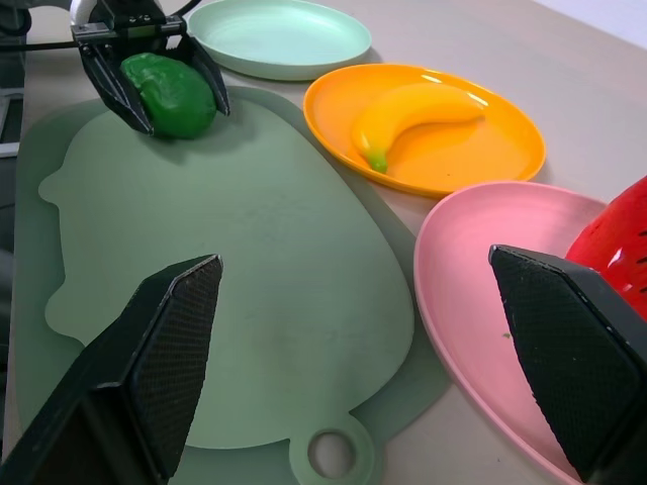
Operator: Under 2.6cm from the camera, the spot at (614, 411)? True or false?
Robot: false
Operator: How far do you reckon the spot at (439, 207) is from the spot at (31, 115) (cm)? A rough figure will do.
Robot: 31cm
Operator: Which of the two, the spot at (277, 148) or the spot at (178, 297), is further from the camera?
Robot: the spot at (277, 148)
Operator: Which is more close to camera, the spot at (428, 227) or the spot at (464, 424)?
Robot: the spot at (464, 424)
Operator: How far away does the spot at (31, 115) sit from the point where this was shot (cm)? A rough figure will do.
Robot: 31cm
Operator: depth of the spot at (439, 207)
(Unit: cm) A rough figure will do.
Robot: 23cm
